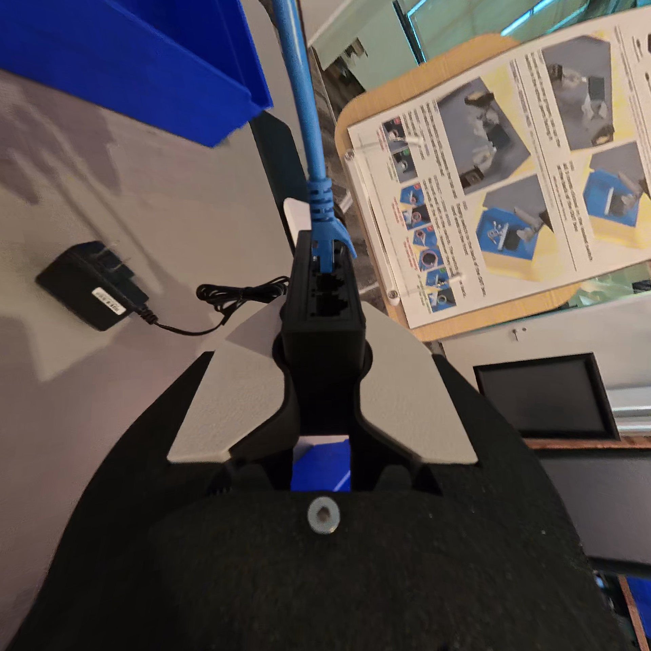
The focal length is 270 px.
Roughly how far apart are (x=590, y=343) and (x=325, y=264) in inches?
167.32

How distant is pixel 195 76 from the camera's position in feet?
0.808

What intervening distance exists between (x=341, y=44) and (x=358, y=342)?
3839mm

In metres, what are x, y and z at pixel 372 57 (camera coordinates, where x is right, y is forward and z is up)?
(0.589, 3.403, 3.335)

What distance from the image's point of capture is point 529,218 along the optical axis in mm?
333

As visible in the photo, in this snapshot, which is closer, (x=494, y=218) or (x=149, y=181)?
(x=149, y=181)

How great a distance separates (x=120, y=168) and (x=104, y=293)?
146 mm

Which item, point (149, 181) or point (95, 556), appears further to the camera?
point (149, 181)

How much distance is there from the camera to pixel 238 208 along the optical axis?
1.202 ft

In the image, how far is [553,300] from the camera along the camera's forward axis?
0.339m

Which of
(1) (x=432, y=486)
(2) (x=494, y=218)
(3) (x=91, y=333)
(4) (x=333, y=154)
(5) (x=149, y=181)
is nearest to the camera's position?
(1) (x=432, y=486)

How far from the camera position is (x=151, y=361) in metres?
0.240

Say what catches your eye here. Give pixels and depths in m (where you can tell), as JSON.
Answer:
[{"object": "blue plastic bin", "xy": [141, 70], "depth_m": 0.230}, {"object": "black rectangular switch", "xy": [322, 317]}, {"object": "blue ethernet cord", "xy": [310, 141]}]

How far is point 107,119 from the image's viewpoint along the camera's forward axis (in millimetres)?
258

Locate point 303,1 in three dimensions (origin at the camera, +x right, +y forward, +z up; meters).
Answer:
(-0.197, 2.461, 2.923)

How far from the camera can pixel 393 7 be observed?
9.591ft

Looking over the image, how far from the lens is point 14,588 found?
0.156 meters

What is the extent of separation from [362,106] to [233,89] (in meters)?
0.176
